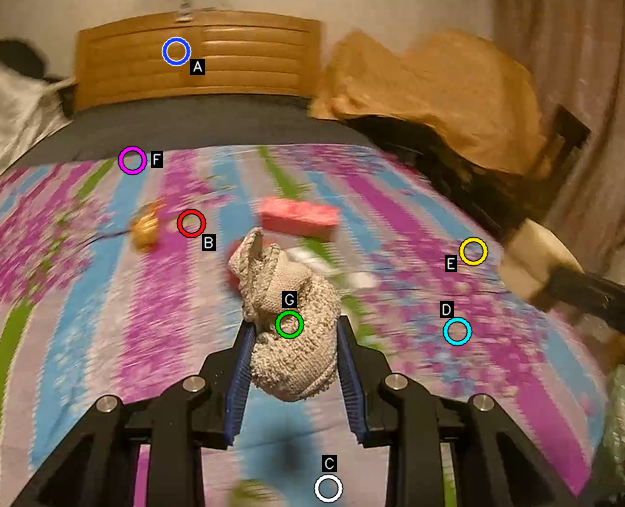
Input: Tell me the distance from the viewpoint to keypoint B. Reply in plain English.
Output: Somewhere near 0.481 m.
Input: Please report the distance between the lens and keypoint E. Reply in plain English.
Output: Looks like 0.526 m.
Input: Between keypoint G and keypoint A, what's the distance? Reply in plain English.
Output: Estimated: 1.801 m.
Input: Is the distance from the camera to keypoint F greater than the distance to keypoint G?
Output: Yes.
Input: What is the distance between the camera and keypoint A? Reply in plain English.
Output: 1.244 m or so.
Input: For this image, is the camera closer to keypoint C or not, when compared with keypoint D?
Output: Yes.
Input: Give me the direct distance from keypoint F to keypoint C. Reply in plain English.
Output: It comes to 0.846 m.
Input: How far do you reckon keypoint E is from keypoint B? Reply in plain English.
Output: About 0.537 m, straight-line.
